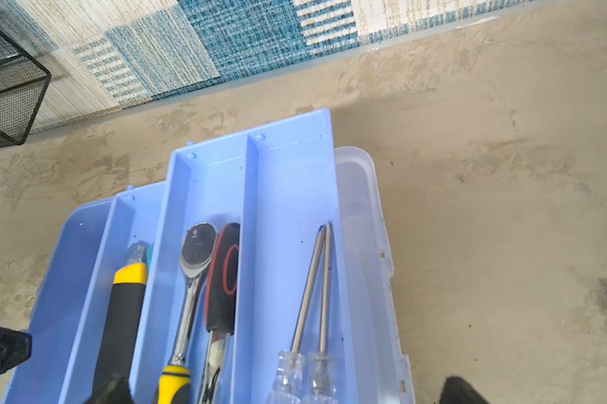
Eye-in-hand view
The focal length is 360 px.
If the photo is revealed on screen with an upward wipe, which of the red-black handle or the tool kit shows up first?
the tool kit
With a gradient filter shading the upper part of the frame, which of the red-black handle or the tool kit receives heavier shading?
the red-black handle
